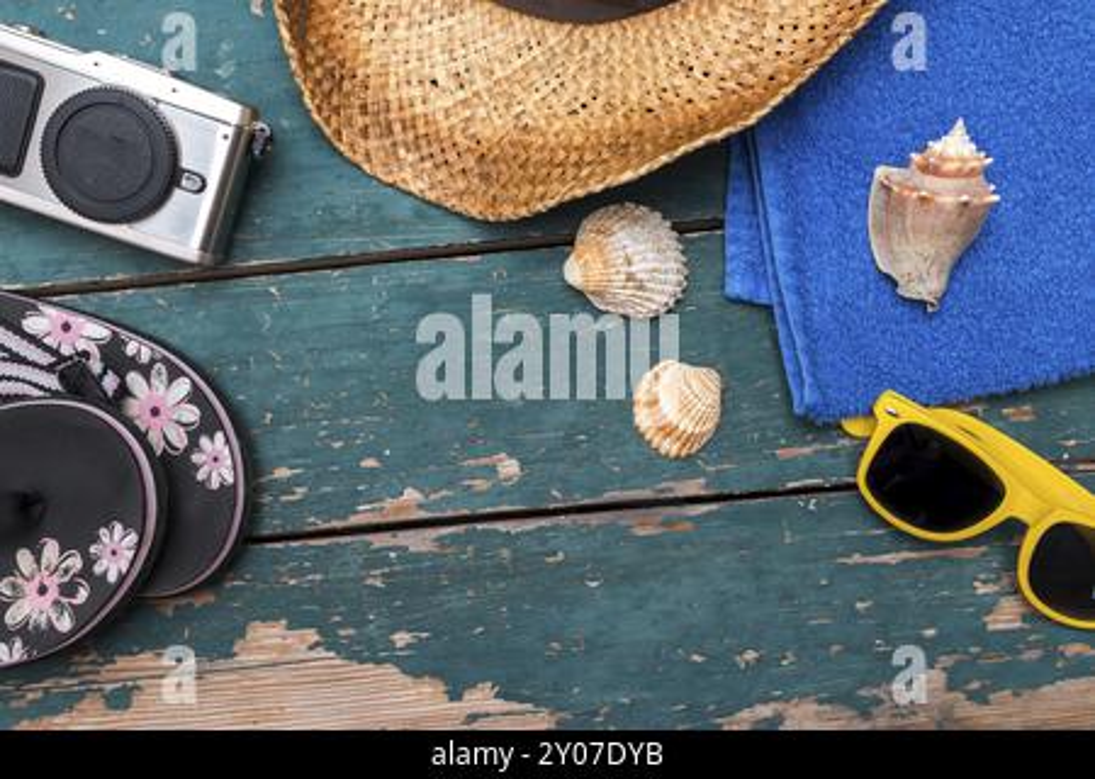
The ridged seashell @ <930, 215> and the sunglasses dark lens @ <933, 480> are 103 millimeters apart.
A grasp on the ridged seashell @ <930, 215> requires a jaw opening of about 43 millimeters.
The true length of the sunglasses dark lens @ <933, 480>, not its pixel size, is 50 millimeters.
The camera sees the sunglasses dark lens @ <933, 480> at a depth of 693 millimeters.
The ridged seashell @ <930, 215> sits 665 millimeters from the camera.
The actual length of the ridged seashell @ <930, 215> is close to 68 millimeters.
